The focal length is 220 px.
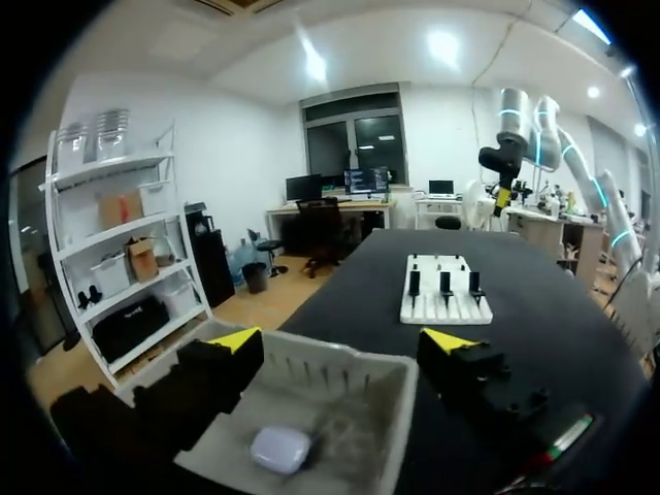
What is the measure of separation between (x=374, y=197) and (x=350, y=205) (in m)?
0.47

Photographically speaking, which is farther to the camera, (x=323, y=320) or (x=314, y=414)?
(x=323, y=320)

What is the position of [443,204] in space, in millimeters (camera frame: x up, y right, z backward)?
(549, 1205, -2266)

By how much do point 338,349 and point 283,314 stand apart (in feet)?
5.38

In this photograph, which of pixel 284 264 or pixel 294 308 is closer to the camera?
pixel 294 308

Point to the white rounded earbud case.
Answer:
(279, 451)

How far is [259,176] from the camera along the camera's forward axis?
2678mm

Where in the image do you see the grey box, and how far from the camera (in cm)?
[309, 368], 18.7 cm

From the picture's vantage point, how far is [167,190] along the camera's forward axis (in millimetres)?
1249

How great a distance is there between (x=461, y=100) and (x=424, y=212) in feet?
6.14

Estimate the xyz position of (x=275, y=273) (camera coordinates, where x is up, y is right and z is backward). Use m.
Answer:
(-0.260, -0.767, -2.523)

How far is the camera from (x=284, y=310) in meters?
1.74

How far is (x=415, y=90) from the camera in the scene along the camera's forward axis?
7.790ft

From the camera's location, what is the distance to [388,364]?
0.519ft

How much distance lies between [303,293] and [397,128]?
2.63 meters

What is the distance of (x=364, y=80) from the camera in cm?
236.2

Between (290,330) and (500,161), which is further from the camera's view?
(500,161)

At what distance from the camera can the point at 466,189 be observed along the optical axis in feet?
4.00

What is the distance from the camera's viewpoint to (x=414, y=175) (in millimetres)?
2797
